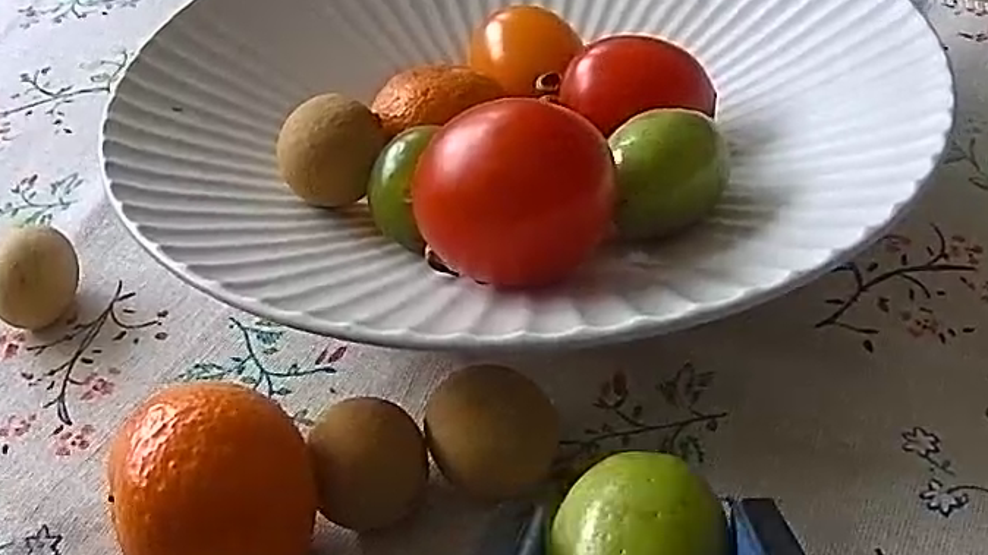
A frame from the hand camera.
If the items were numbered upward starting from the bottom of the picture, which of the big red tomato at <516, 186> or the green fruit at <639, 549> gets the smaller number?
the green fruit
If you read the image row by row starting at the bottom edge, which of the big red tomato at <516, 186> or the green fruit at <639, 549> comes up first?
the green fruit
